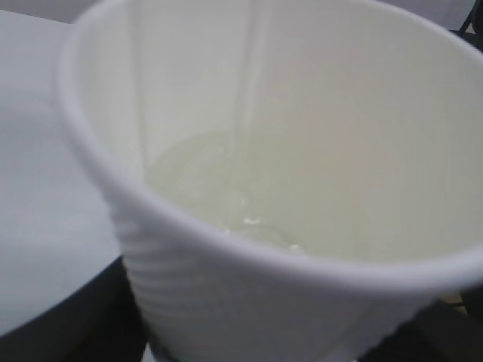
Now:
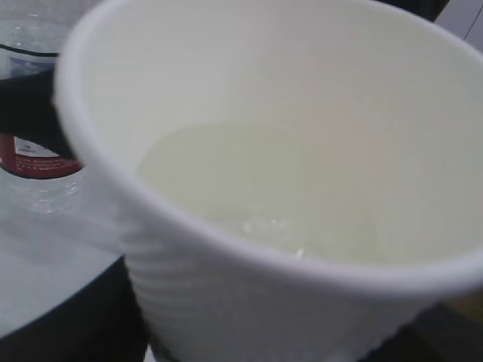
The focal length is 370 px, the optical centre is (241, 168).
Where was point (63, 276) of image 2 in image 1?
out of view
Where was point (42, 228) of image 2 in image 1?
out of view
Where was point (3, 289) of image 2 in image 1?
out of view
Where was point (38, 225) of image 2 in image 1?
out of view
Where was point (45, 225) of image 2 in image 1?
out of view
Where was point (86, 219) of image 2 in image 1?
out of view
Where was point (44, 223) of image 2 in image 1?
out of view
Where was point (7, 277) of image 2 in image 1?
out of view
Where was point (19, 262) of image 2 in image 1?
out of view
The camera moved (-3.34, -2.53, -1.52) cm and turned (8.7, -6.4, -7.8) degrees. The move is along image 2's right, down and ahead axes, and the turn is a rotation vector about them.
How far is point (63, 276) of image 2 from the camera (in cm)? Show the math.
Match in image 1: out of view, so can't triangulate
Depth by eye ~ 23.9 cm
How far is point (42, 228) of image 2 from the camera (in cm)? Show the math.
Match in image 1: out of view, so can't triangulate
Depth by eye ~ 25.8 cm
